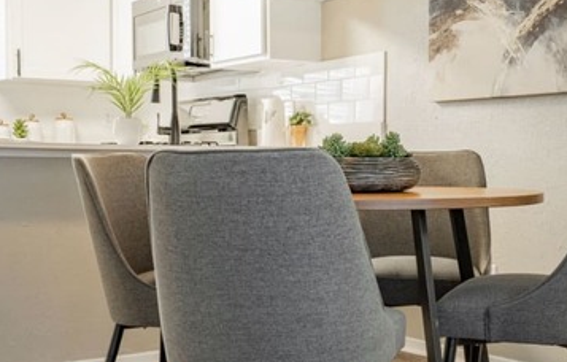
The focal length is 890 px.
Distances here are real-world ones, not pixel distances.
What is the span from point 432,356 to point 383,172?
475 millimetres

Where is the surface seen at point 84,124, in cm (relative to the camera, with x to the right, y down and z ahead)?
(-135, -38, 621)

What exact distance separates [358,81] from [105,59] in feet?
6.83

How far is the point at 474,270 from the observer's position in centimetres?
277

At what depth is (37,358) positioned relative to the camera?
351 cm

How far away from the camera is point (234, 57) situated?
4.70 meters

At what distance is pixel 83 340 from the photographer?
3.61 meters

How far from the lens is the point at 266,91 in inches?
196

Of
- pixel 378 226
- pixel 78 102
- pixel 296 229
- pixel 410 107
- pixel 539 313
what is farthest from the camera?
pixel 78 102

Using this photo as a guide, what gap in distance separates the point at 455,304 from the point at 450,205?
0.34 meters

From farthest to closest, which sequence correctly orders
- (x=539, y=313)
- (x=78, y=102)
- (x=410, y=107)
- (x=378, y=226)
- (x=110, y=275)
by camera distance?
(x=78, y=102) → (x=410, y=107) → (x=378, y=226) → (x=110, y=275) → (x=539, y=313)

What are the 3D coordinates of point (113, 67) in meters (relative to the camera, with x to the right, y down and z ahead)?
(-1.07, -0.72, 5.76)

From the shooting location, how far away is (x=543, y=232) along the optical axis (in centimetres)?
337

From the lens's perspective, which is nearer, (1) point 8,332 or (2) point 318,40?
(1) point 8,332

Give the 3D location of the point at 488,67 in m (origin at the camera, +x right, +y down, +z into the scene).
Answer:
(0.82, -0.46, 3.54)

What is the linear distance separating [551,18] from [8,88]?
12.6 ft

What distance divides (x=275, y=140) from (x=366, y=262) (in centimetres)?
290

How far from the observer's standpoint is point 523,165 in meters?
3.44

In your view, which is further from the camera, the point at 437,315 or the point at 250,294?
the point at 437,315

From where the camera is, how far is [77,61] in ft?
18.7

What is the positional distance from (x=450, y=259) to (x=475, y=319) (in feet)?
2.55

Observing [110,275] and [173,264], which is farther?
[110,275]

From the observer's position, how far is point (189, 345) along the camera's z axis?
73.6 inches
